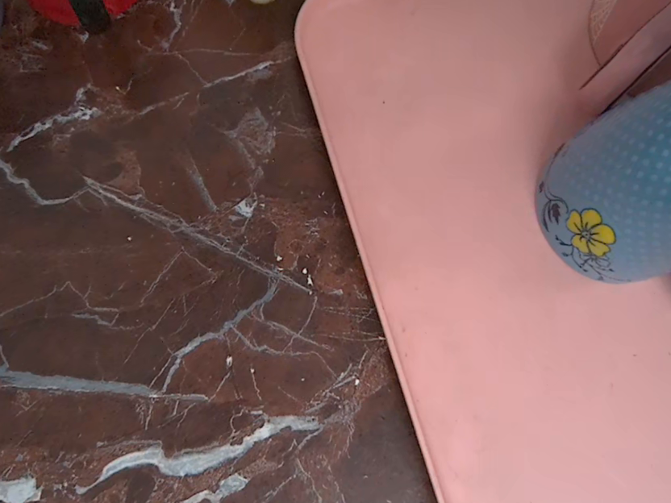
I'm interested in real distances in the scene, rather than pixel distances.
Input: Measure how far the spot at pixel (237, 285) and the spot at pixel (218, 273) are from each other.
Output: 12 mm
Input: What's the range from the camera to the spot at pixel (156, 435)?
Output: 273 mm
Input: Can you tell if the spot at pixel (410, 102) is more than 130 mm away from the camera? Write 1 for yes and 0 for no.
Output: 1
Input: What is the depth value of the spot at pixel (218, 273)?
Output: 293 mm
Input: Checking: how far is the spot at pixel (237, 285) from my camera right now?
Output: 292 mm
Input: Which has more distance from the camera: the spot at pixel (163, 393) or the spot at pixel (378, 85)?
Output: the spot at pixel (378, 85)
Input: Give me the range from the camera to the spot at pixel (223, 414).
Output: 278 mm
